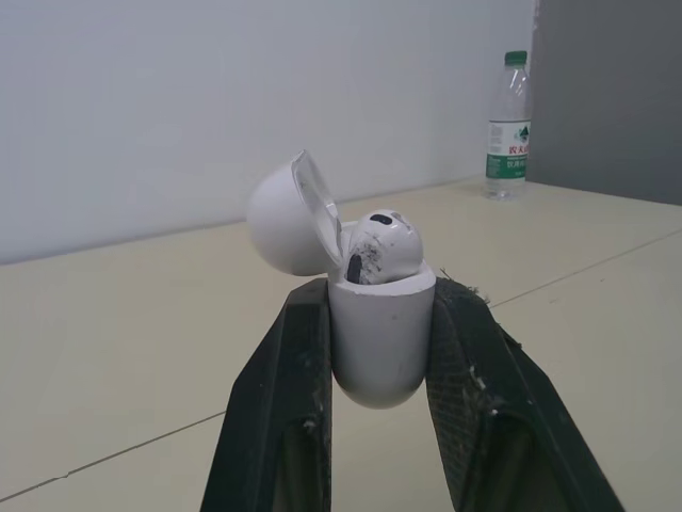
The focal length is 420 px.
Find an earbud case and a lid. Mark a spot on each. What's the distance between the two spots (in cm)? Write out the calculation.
Earbud case: pixel (379, 320), depth ≈ 7.5 cm
Lid: pixel (292, 213), depth ≈ 7.0 cm
Difference in the image plane ≈ 2.4 cm
Depth difference = 7.5 - 7.0 = 0.5 cm
Total distance = √(difference in the image plane² + depth difference²) = √(2.4² + 0.5²) = 2.5 cm
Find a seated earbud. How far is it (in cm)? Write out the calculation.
Location: (385, 250)
Edges: (348, 247), (422, 247)
Size in pixels = 422 - 348 = 74 px
Actual size ≈ 1.4 cm
Depth = focal length · actual size / size in pixels = 420 · 1.4 / 74 = 7.9 cm
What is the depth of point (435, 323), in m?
0.08
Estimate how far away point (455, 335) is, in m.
0.07
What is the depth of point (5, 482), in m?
0.20
